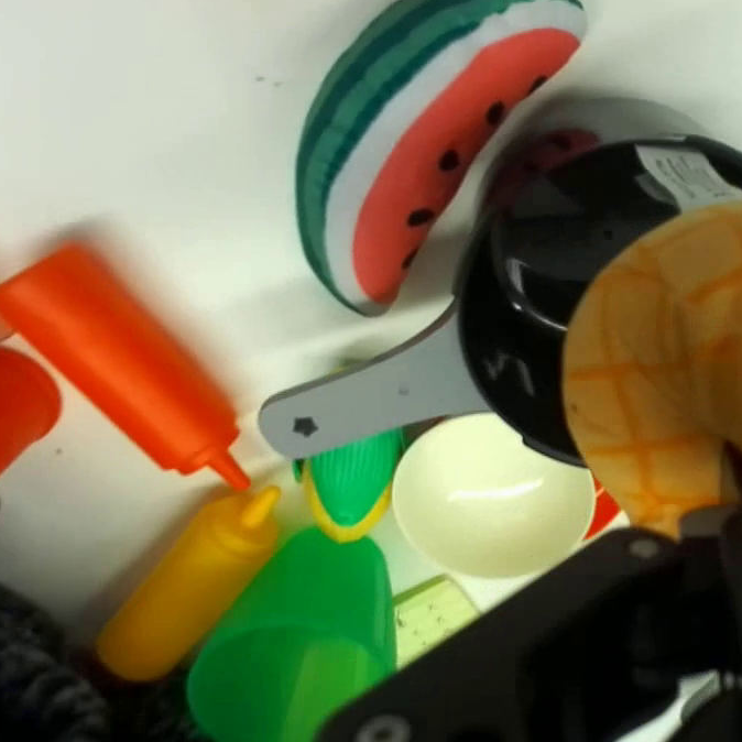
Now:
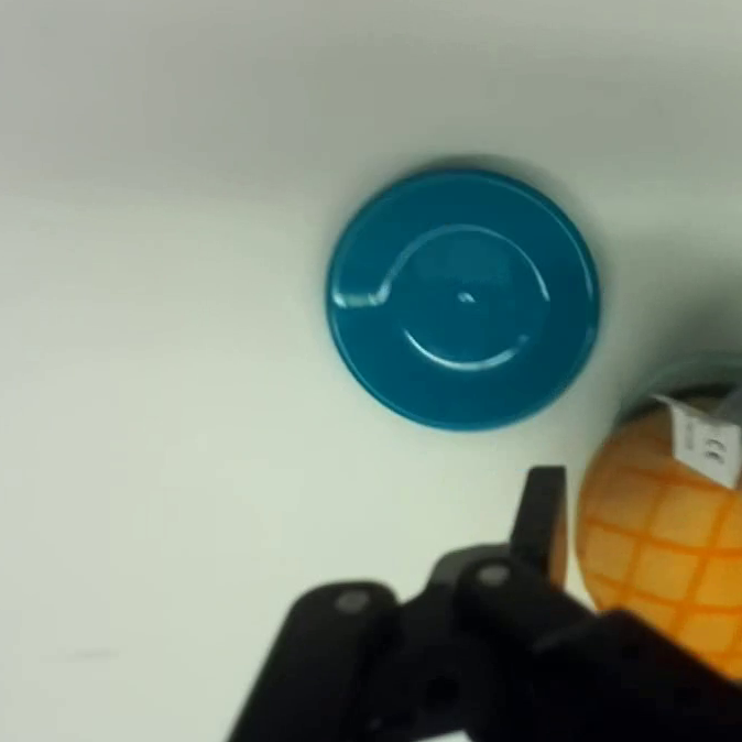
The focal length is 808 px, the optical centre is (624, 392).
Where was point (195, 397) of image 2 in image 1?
out of view
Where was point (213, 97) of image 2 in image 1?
out of view
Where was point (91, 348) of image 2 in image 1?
out of view
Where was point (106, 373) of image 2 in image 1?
out of view
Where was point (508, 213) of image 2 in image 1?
out of view
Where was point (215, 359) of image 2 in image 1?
out of view
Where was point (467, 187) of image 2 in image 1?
out of view
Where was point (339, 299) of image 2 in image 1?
out of view
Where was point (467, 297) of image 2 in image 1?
out of view
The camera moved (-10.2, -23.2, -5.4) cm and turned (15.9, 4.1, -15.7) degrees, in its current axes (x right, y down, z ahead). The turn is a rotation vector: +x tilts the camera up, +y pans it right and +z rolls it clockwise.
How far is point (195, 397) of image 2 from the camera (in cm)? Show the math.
Match in image 1: out of view, so can't triangulate
Depth by eye ≈ 30.2 cm
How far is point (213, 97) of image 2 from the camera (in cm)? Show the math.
Match in image 1: out of view, so can't triangulate
Depth by eye ≈ 27.8 cm
